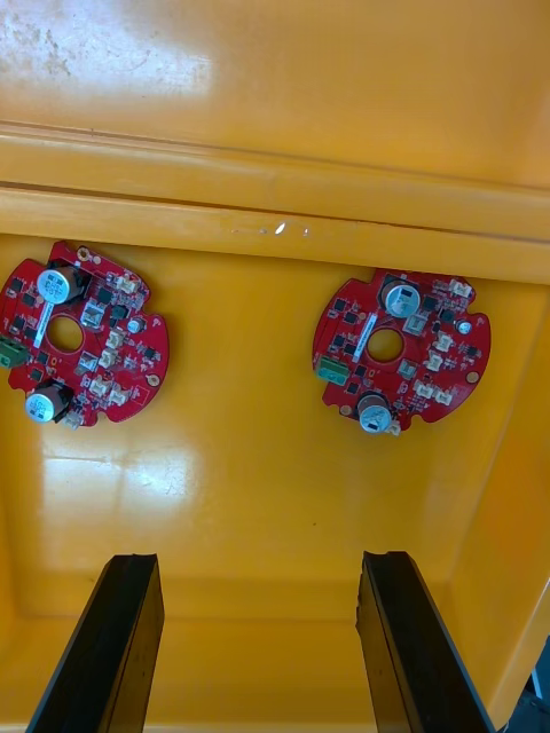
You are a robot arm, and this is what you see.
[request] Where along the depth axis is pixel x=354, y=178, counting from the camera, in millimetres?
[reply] 153 mm
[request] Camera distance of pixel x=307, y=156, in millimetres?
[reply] 208 mm
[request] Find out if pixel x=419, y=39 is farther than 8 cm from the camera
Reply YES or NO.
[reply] YES
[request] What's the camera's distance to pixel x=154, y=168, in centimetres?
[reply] 14.9 cm
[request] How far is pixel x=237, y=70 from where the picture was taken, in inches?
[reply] 7.6 in
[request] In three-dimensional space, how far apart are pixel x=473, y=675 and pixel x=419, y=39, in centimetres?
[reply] 36.5 cm
